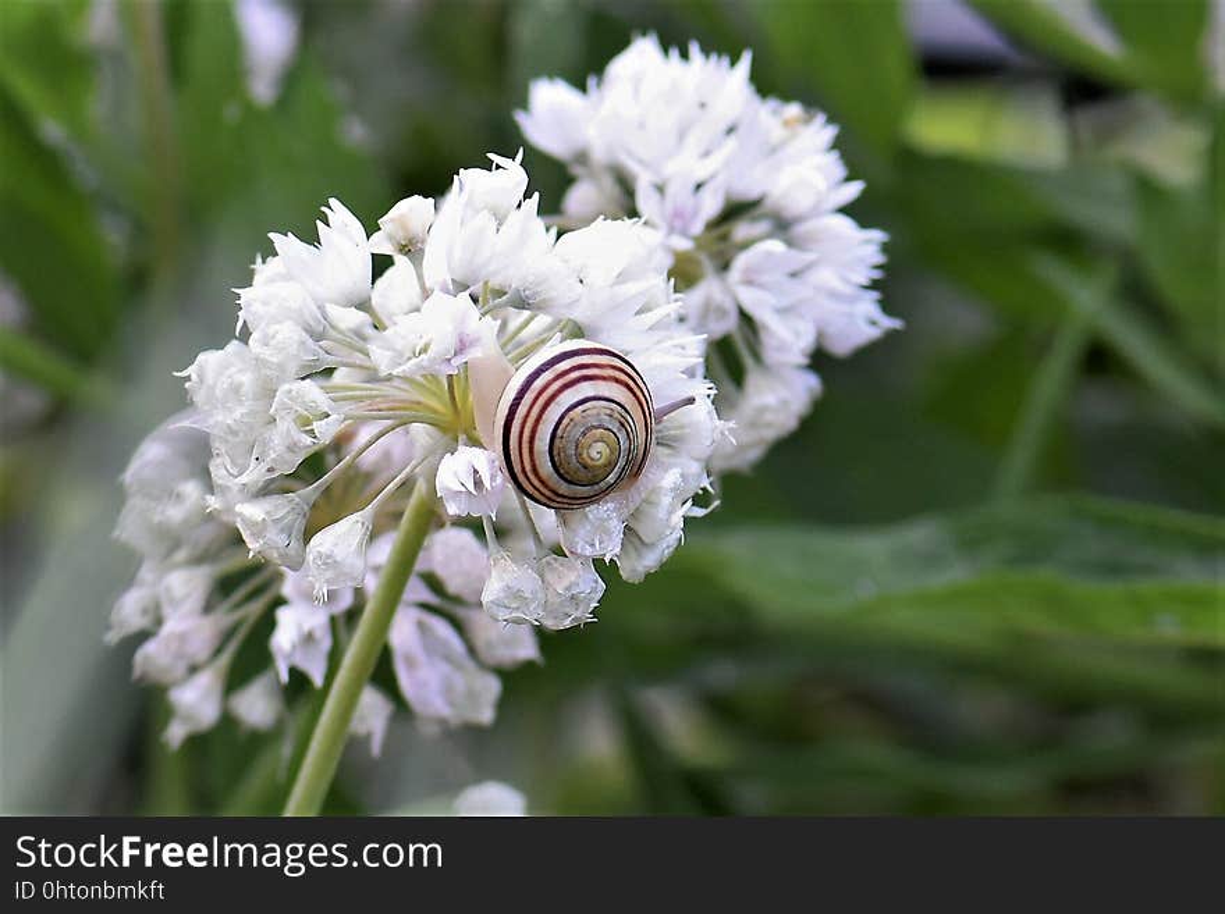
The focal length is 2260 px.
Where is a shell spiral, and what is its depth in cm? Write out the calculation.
Location: (574, 425)
Endpoints: (531, 498), (617, 352)
Size in pixels = sqrt((617 - 531)^2 + (498 - 352)^2) = 169 px
Actual size ≈ 1.8 cm
Distance from the camera = focal length * actual size / size in pixels = 2260 * 1.8 / 169 = 24.1 cm
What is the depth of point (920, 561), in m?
0.388
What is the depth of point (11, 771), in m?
0.357
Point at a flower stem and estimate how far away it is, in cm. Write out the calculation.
Location: (359, 661)
Endpoints: (298, 814), (426, 488)
Size in pixels = sqrt((426 - 298)^2 + (814 - 488)^2) = 350 px
Actual size ≈ 4.2 cm
Distance from the camera = focal length * actual size / size in pixels = 2260 * 4.2 / 350 = 27.1 cm
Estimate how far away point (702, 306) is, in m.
0.298
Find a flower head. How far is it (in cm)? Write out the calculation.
Location: (721, 212)
Endpoints: (613, 61), (834, 354)
Size in pixels = sqrt((834 - 613)^2 + (354 - 61)^2) = 367 px
Actual size ≈ 4.9 cm
Distance from the camera = focal length * actual size / size in pixels = 2260 * 4.9 / 367 = 30.2 cm
